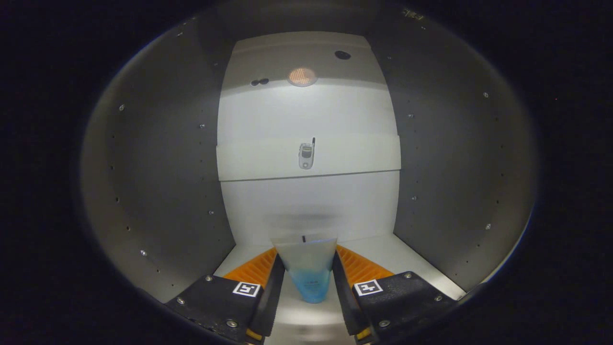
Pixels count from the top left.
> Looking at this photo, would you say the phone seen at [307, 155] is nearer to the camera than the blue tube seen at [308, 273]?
No.
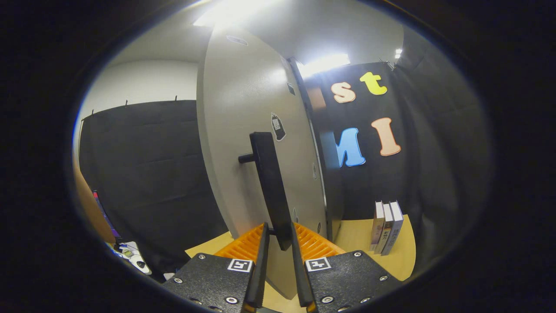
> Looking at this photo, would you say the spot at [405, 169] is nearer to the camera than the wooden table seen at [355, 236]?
No.
